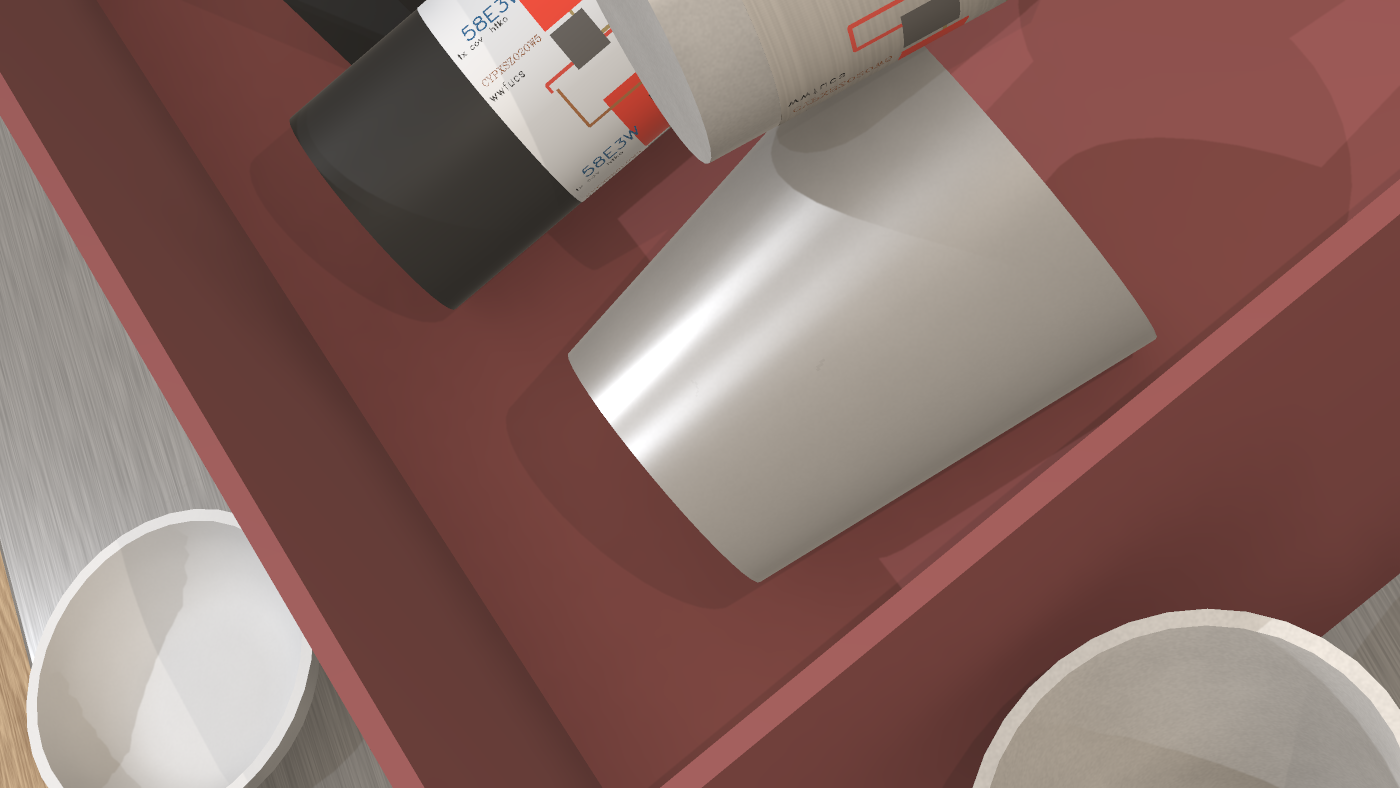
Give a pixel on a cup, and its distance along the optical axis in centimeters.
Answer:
(852, 318), 51.9 centimeters

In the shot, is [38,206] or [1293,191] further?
[38,206]

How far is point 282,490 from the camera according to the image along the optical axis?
53.3 centimetres

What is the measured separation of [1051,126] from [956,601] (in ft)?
0.623

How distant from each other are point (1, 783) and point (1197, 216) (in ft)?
3.718

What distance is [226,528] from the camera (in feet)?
2.086

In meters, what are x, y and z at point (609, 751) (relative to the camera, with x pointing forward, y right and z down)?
(0.591, -0.020, 0.079)

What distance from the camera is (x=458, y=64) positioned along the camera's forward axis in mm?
609

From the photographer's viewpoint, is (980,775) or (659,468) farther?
(659,468)

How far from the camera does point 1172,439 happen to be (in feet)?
1.468

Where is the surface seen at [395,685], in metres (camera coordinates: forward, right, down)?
(0.501, -0.057, 0.055)

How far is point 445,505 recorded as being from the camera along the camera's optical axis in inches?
25.02

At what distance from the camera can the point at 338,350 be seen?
668 millimetres

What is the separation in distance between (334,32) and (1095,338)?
24.0 cm

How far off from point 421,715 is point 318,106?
18.1 centimetres

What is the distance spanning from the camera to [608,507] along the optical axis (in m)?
0.616

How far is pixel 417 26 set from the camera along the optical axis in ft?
2.033
